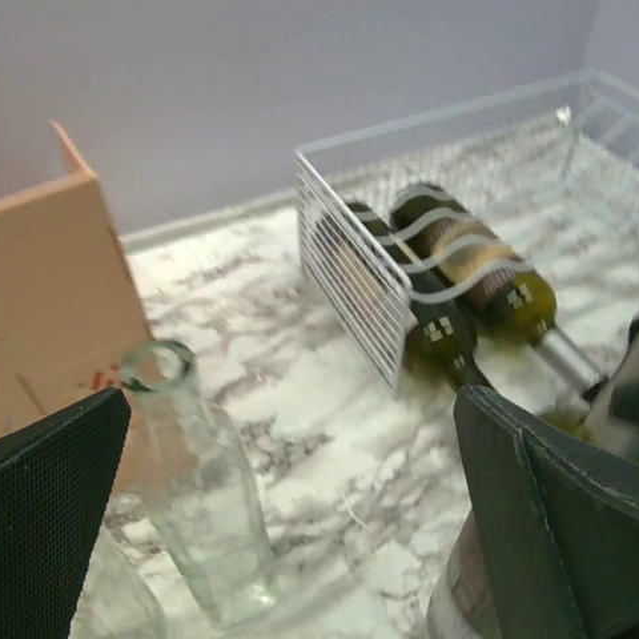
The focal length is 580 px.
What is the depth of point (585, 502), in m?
0.08
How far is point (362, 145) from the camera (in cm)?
76.8
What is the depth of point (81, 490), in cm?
11.8
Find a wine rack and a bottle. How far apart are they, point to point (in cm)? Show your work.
Wine rack: at (502, 147), depth ≈ 81.7 cm
Bottle: at (510, 298), depth ≈ 51.7 cm
Difference in the image plane ≈ 24.7 cm
Depth difference = 81.7 - 51.7 = 30.0 cm
Straight-line distance = √(difference in the image plane² + depth difference²) = √(24.7² + 30.0²) = 38.9 cm
